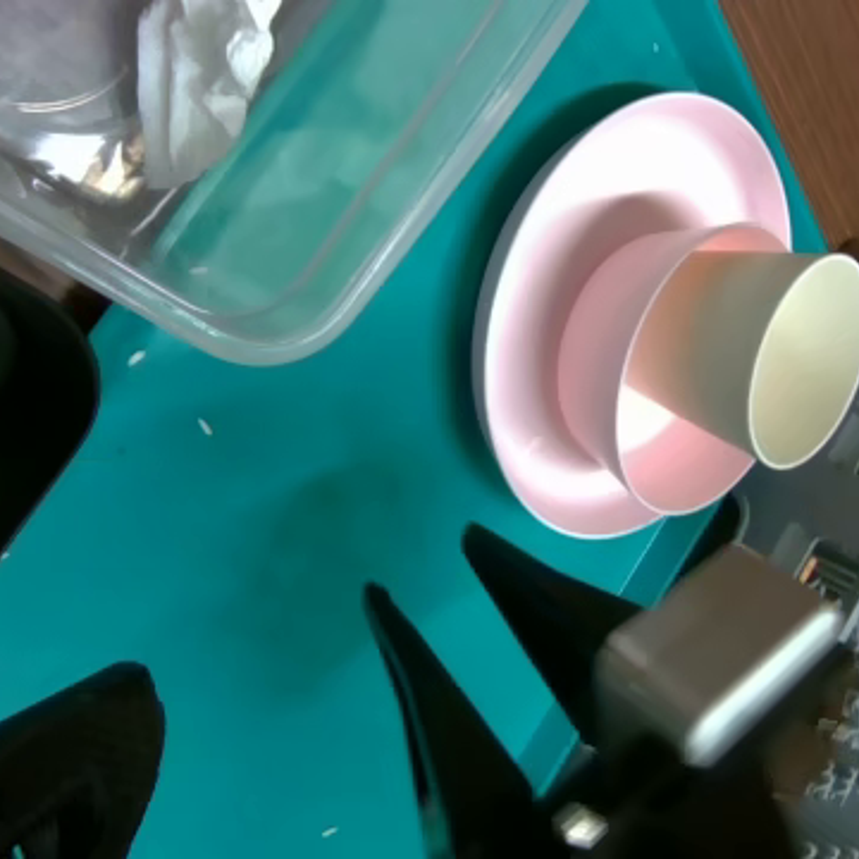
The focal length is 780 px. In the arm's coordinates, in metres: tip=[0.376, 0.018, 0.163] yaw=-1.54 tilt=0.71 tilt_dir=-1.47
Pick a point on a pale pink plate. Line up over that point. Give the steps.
Pale pink plate: pixel (666, 168)
Going straight down, the gripper lands at: (131, 362)
Error right in the picture ≈ 0.203 m
Error up in the picture ≈ 0.041 m
Picture right, in the arm's axes = (cos(yaw), sin(yaw)) = (cos(-1.54), sin(-1.54)) = (0.031, -1.000)
Picture up, in the arm's axes = (-sin(yaw), cos(yaw)) = (1.000, 0.031)
Move = error right · picture right + error up · picture up = 0.203 · (0.031, -1.000) + 0.041 · (1.000, 0.031) = (0.047, -0.202) m
New position = tip + move = (0.376, 0.018) + (0.047, -0.202) = (0.423, -0.184) m
Length of the move = √(0.047² + (-0.202)²) = 0.207 m
Already lined up (within 0.02 m)? 0.207 ≥ 0.02, so no
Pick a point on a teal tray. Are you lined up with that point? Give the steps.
Teal tray: pixel (206, 540)
Going straight down, the gripper lands at: (131, 362)
Error right in the picture ≈ 0.012 m
Error up in the picture ≈ -0.063 m
Picture right, in the arm's axes = (cos(yaw), sin(yaw)) = (cos(-1.54), sin(-1.54)) = (0.031, -1.000)
Picture up, in the arm's axes = (-sin(yaw), cos(yaw)) = (1.000, 0.031)
Move = error right · picture right + error up · picture up = 0.012 · (0.031, -1.000) + (-0.063) · (1.000, 0.031) = (-0.063, -0.014) m
New position = tip + move = (0.376, 0.018) + (-0.063, -0.014) = (0.313, 0.004) m
Length of the move = √((-0.063)² + (-0.014)²) = 0.065 m
Lined up (within 0.02 m)? 0.065 ≥ 0.02, so no
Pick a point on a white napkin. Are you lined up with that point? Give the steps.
White napkin: pixel (206, 36)
Going straight down, the gripper lands at: (131, 362)
Error right in the picture ≈ 0.020 m
Error up in the picture ≈ 0.079 m
Picture right, in the arm's axes = (cos(yaw), sin(yaw)) = (cos(-1.54), sin(-1.54)) = (0.031, -1.000)
Picture up, in the arm's axes = (-sin(yaw), cos(yaw)) = (1.000, 0.031)
Move = error right · picture right + error up · picture up = 0.020 · (0.031, -1.000) + 0.079 · (1.000, 0.031) = (0.080, -0.018) m
New position = tip + move = (0.376, 0.018) + (0.080, -0.018) = (0.456, 0.000) m
Length of the move = √(0.080² + (-0.018)²) = 0.082 m
Lined up (within 0.02 m)? 0.082 ≥ 0.02, so no
